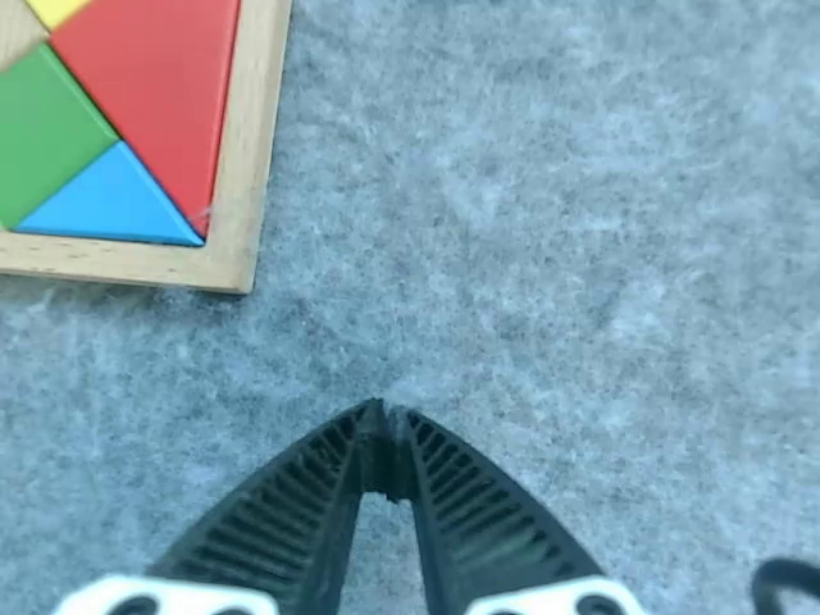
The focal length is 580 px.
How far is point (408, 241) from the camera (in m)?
0.140
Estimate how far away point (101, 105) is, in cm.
14.0
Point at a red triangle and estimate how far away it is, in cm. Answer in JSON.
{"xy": [149, 58], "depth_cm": 14.2}
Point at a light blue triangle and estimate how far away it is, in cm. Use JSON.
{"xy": [112, 201], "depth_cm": 13.7}
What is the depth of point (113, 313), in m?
0.143
